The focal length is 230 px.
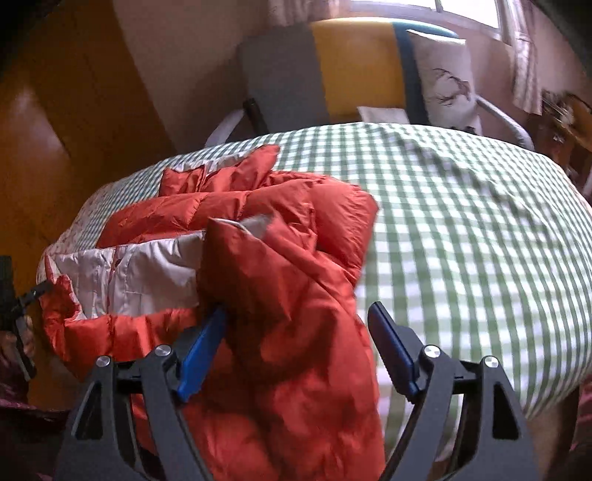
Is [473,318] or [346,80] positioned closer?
[473,318]

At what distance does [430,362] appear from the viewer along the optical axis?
0.063 metres

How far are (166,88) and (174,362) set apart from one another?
69.79 inches

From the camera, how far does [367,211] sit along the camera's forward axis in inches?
8.77

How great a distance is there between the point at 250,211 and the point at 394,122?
856mm

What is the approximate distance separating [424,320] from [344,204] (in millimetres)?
138

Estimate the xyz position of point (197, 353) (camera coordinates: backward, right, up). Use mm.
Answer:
(-77, -38, -41)

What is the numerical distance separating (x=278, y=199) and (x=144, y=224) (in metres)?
0.184

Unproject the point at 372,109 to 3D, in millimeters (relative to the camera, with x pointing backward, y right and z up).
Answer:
(-834, 335, 608)

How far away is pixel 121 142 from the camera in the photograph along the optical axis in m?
1.001

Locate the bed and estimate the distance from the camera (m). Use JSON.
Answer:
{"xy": [463, 222], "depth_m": 0.249}

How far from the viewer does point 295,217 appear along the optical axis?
0.659ft

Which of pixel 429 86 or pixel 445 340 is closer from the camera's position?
pixel 445 340

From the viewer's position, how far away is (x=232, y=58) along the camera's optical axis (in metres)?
0.963

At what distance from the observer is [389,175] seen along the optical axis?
33.5cm

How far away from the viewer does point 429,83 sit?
67.6 cm

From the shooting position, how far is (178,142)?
146.9cm

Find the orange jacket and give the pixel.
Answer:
(259, 237)

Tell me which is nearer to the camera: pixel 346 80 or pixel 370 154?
pixel 370 154
